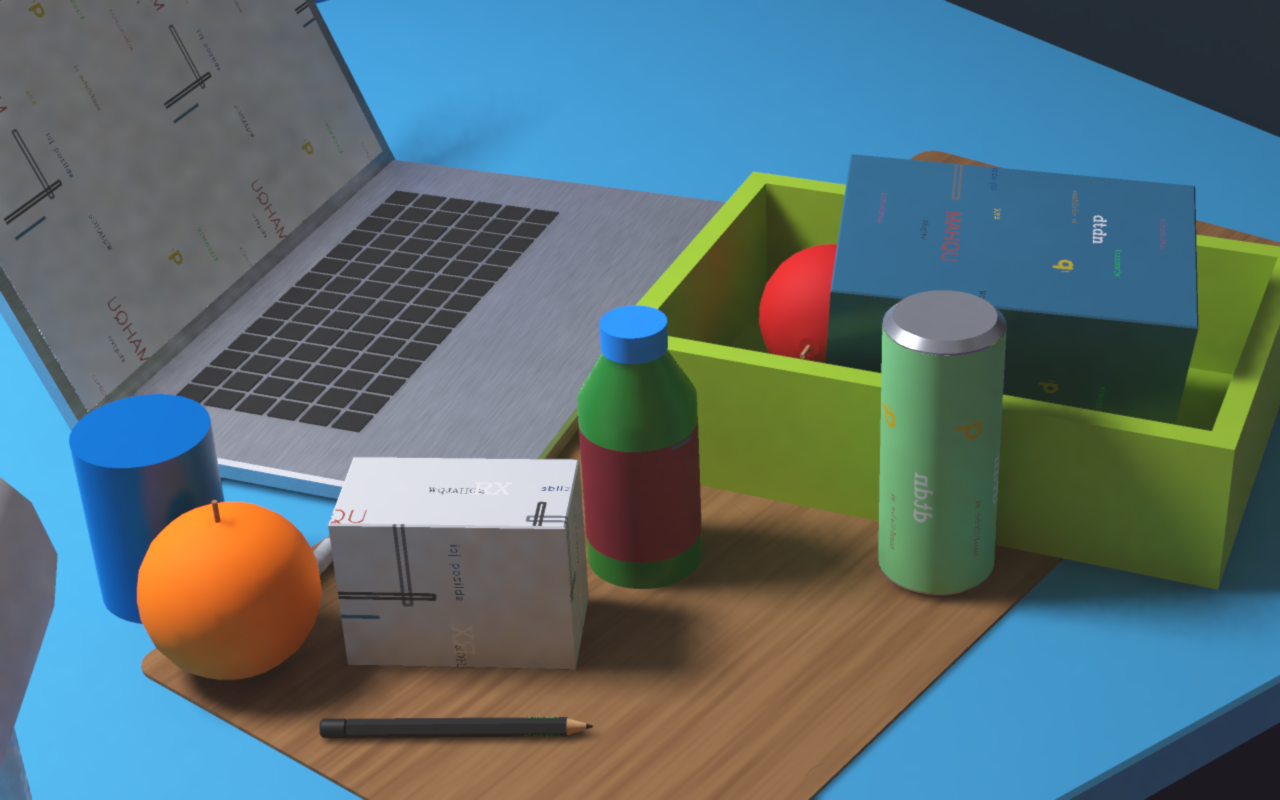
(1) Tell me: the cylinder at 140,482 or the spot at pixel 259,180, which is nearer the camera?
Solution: Closer: the cylinder at 140,482
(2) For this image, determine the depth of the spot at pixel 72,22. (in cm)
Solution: The depth is 115 cm.
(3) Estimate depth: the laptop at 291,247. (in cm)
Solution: About 127 cm from the camera.
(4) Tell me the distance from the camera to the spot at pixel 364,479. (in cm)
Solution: That's 93 cm.
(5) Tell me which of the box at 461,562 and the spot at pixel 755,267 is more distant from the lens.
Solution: That would be the spot at pixel 755,267.
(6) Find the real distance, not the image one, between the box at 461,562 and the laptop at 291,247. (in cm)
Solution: About 42 cm apart.
